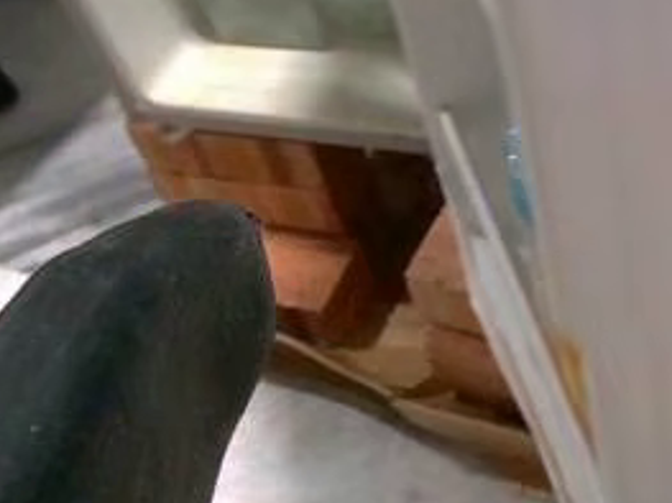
[request] Order the point at [295, 215] and the point at [479, 501] by distance to the camera: which is closest?
[reply] point at [479, 501]
[request] From the camera's point of view, is the point at [346, 195] more than 77 centimetres away? Write 1 for yes and 0 for no.
[reply] 1
[request] The point at [310, 468] is further than the point at [123, 312] by how much? Give it in cm. Round it. Leave out the unit.
[reply] 86
[request] Say the depth of the point at [228, 300]. Give it in cm. Round it. Leave out the unit.
[reply] 10
[request] The point at [277, 77] is how far from the camera? Give it in cm. Round it. Leave out the unit.
[reply] 91
